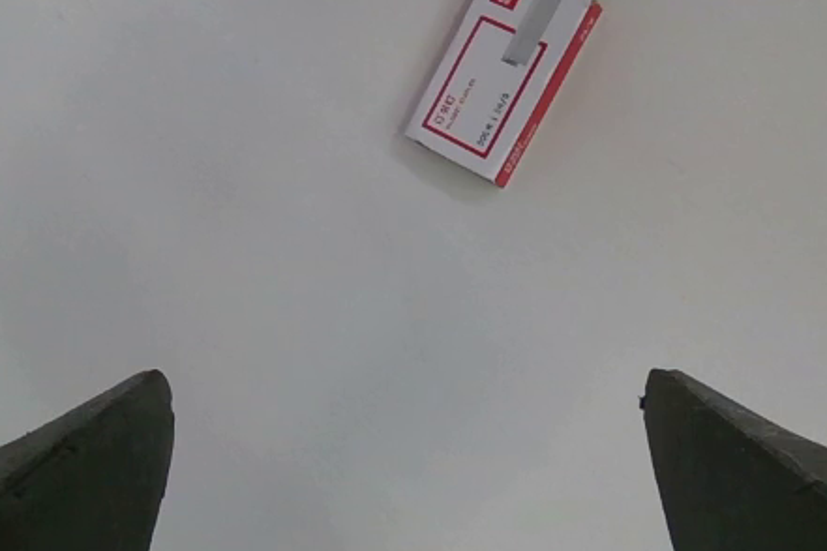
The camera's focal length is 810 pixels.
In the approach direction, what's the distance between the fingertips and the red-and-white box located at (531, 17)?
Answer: approx. 16.5 centimeters
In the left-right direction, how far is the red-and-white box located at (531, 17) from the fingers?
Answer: 4.1 centimeters right
